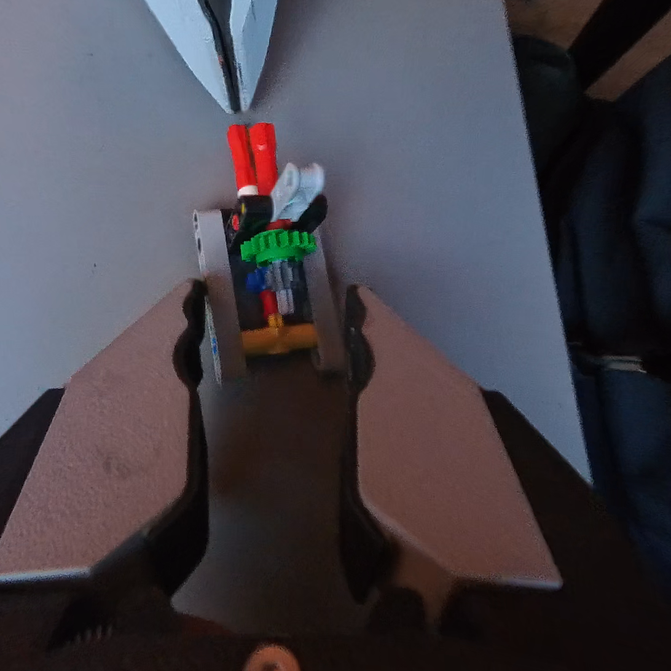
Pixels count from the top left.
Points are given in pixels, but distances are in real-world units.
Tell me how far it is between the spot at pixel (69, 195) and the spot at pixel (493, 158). The spot at pixel (69, 195) and the spot at pixel (493, 158) are 16.0 cm apart.
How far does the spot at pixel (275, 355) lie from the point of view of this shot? The spot at pixel (275, 355) lies at roughly 15.7 cm from the camera.
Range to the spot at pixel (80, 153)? The spot at pixel (80, 153) sits 15.0 cm from the camera.
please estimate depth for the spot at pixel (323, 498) The spot at pixel (323, 498) has a depth from the camera of 15.2 cm.
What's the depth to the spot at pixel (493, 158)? From the viewpoint of this photo, the spot at pixel (493, 158) is 20.7 cm away.
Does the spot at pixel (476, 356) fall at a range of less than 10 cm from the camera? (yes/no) No.
